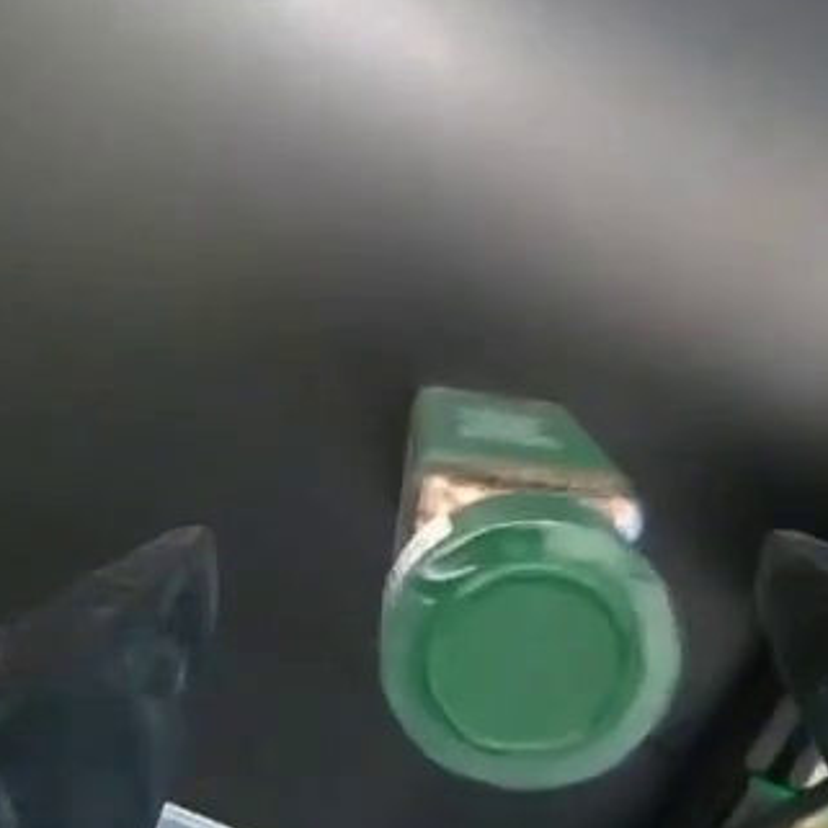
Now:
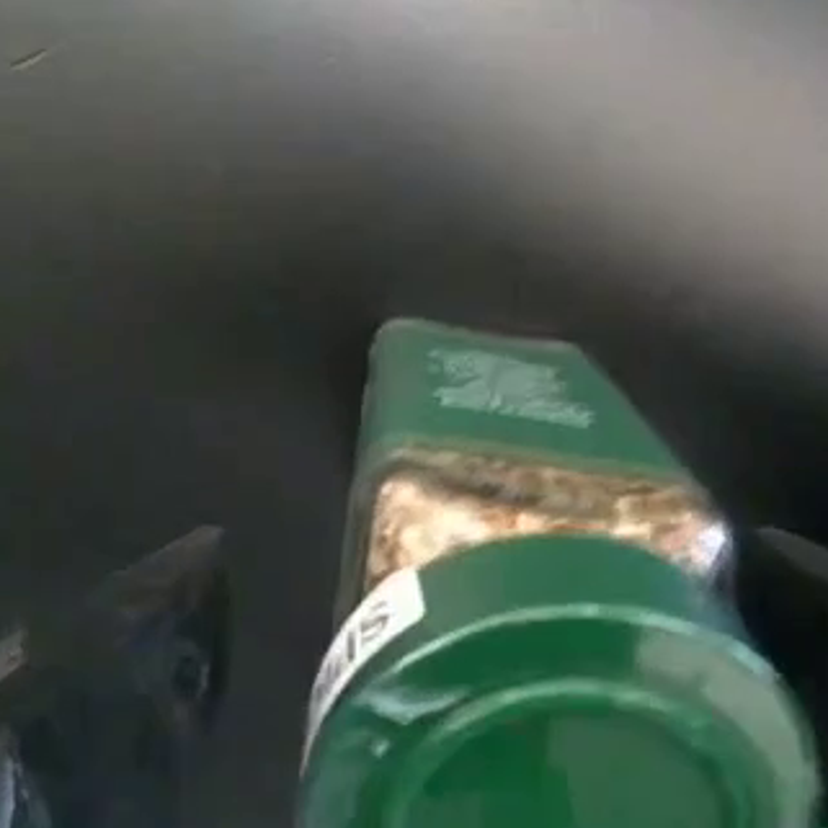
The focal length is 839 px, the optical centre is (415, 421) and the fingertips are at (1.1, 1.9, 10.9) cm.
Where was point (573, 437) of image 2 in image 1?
[548, 452]
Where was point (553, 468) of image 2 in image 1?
[532, 468]
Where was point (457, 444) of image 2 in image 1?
[472, 452]
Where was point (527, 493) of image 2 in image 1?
[517, 479]
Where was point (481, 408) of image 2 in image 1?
[487, 437]
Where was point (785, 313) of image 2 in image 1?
[720, 370]
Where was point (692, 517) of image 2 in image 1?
[623, 500]
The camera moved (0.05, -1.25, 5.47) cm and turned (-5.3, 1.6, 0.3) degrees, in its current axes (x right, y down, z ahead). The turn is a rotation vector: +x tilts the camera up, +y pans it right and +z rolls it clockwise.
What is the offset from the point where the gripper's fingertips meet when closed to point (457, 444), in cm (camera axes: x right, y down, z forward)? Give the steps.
Match in image 1: (472, 452)
Lens distortion: small
Corrected for the turn = (472, 452) rotated by (5.3, -1.6, -0.3) degrees = (448, 374)
Disparity in y = 374 − 444 = -70 px
Pixels from centre = 374 − 421 = -47 px
Depth = (focal length × move down − pixels from centre × move ahead) ÷ disparity = (839 × (-1.25) − (-47) × 5.47) ÷ (-70) = (-1048.75 − (-257.09)) ÷ (-70) = -791.66 ÷ (-70) = 11.3 cm
Right of the camera = (x − centre x) × depth ÷ focal length = (457 − 415) × 11.3 ÷ 839 = 0.6 cm
Down from the camera = (y − centre y) × depth ÷ focal length = (444 − 421) × 11.3 ÷ 839 = 0.3 cm
Offset = (right, down, depth) − fingertips = (0.6, 0.3, 11.3) − (1.1, 1.9, 10.9) = (-0.5, -1.6, 0.4) cm
If I closed now, would that point be between the fingertips? maybe
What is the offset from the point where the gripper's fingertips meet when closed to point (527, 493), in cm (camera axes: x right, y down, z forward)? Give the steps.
Match in image 1: (517, 479)
Lens distortion: small
Corrected for the turn = (517, 479) rotated by (5.3, -1.6, -0.3) degrees = (493, 401)
Disparity in y = 401 − 493 = -92 px
Pixels from centre = 401 − 421 = -20 px
Depth = (focal length × move down − pixels from centre × move ahead) ÷ disparity = (839 × (-1.25) − (-20) × 5.47) ÷ (-92) = (-1048.75 − (-109.4)) ÷ (-92) = -939.35 ÷ (-92) = 10.2 cm
Right of the camera = (x − centre x) × depth ÷ focal length = (527 − 415) × 10.2 ÷ 839 = 1.4 cm
Down from the camera = (y − centre y) × depth ÷ focal length = (493 − 421) × 10.2 ÷ 839 = 0.9 cm
Offset = (right, down, depth) − fingertips = (1.4, 0.9, 10.2) − (1.1, 1.9, 10.9) = (0.3, -1.0, -0.7) cm
If I closed now, would that point be between the fingertips? maybe
